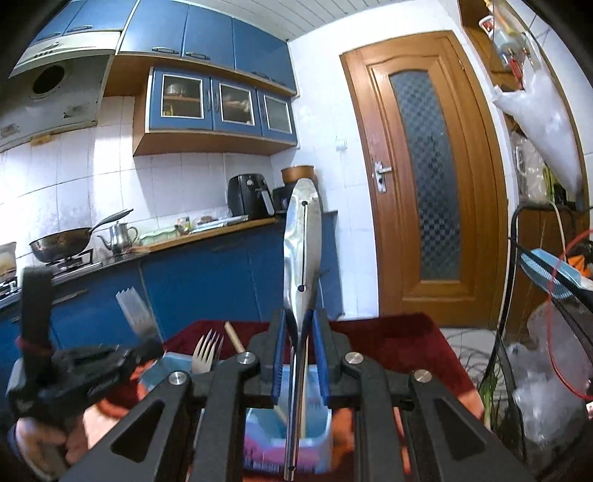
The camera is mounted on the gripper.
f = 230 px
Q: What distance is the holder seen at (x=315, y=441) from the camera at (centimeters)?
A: 13.6 cm
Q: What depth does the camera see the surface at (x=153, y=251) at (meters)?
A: 0.613 m
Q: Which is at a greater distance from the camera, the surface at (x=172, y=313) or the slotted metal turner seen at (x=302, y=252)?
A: the surface at (x=172, y=313)
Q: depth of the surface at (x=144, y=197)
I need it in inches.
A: 39.9 in
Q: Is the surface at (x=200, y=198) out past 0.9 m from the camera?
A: yes
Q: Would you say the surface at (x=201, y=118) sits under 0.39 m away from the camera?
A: no
